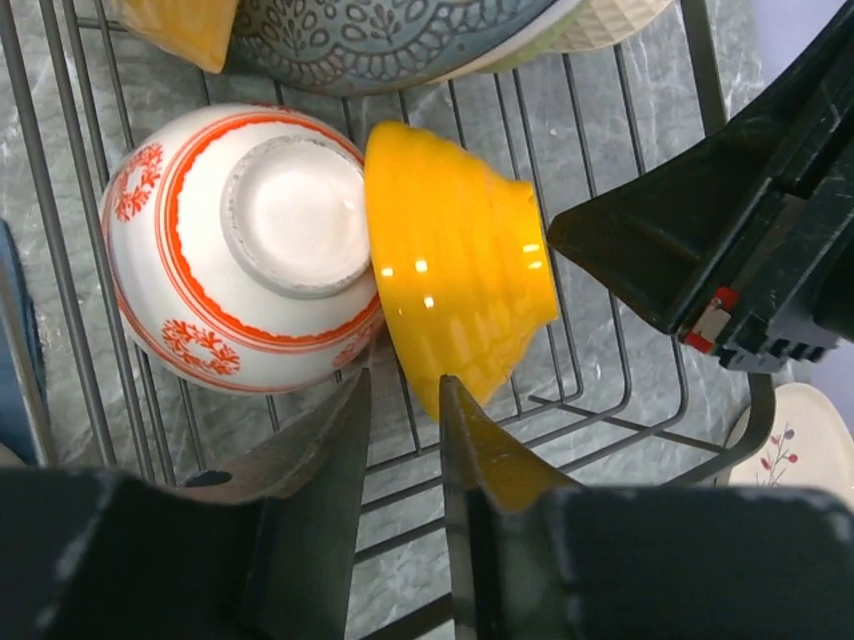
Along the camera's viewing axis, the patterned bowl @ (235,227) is 0.150 m out.
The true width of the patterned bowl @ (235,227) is 0.081 m.
